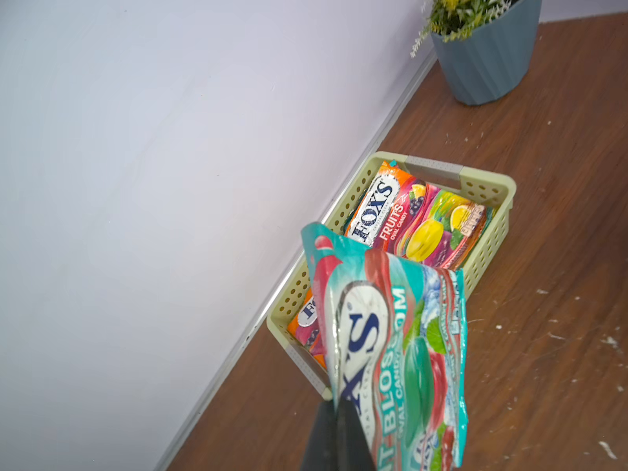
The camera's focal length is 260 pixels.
Determine the additional camera distance of the spot at pixel [200, 354] over the spot at pixel [83, 104].
That's about 21.0 cm.
farther from camera: the spot at pixel [483, 371] or the spot at pixel [561, 150]?
My answer is the spot at pixel [561, 150].
The spot at pixel [581, 342] is how far from the camera?
Estimated at 23.9 cm.
What's the camera depth reading for the spot at pixel [548, 344]?
Roughly 25.3 cm.
